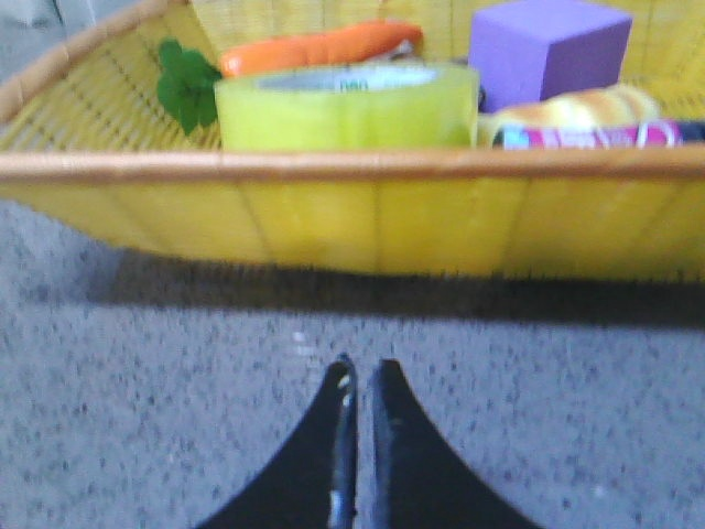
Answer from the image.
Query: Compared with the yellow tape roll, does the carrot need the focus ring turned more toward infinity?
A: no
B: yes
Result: B
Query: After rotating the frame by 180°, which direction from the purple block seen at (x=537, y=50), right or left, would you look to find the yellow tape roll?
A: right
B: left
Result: A
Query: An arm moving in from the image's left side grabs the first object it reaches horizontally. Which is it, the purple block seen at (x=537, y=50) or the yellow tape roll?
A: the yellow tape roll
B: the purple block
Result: A
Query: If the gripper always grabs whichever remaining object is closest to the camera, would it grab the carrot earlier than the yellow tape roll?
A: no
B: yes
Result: A
